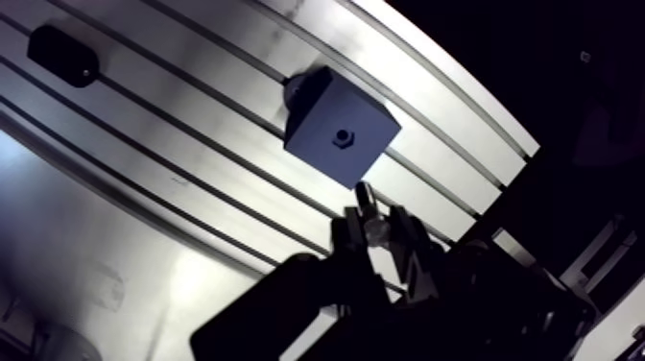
Question: Looking at this photo, is the surface at column 498, row 162 or the surface at column 140, row 335 farther from where the picture was taken?
Answer: the surface at column 140, row 335

Question: What distance separates the surface at column 84, row 336 from the camera? A rough figure will do.
Answer: Roughly 52 cm from the viewpoint.

Question: Give me the direct distance from the surface at column 84, row 336 to the surface at column 83, row 23. A rough figure will do.
Answer: It comes to 51 cm.

Question: How far into the scene is the surface at column 286, row 112, counting from the camera? A rough figure will do.
Answer: I'd say 37 cm.

Question: Is the surface at column 369, row 93 less than 20 cm out from the lens?
Answer: no

Question: Any idea how far the surface at column 140, row 335 is from the surface at column 369, row 93? A rough figure will do.
Answer: About 50 cm apart.

Question: Between the surface at column 286, row 112 and the surface at column 498, row 162, how far is it? A rough figure will do.
Answer: roughly 26 cm

Question: I'm checking: the surface at column 221, row 49 further than 50 cm from the camera?
Answer: no

